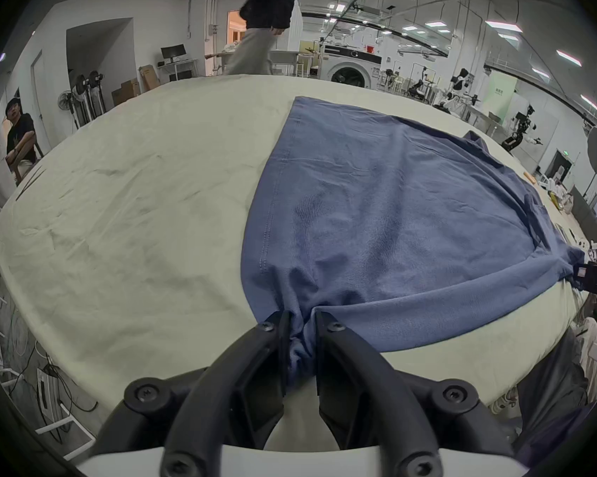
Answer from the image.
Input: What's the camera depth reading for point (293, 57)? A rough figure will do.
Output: 1.4 m
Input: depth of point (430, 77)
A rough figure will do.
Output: 4.9 m
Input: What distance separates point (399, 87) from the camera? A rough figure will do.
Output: 5.9 m
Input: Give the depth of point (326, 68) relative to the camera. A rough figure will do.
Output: 1.5 m
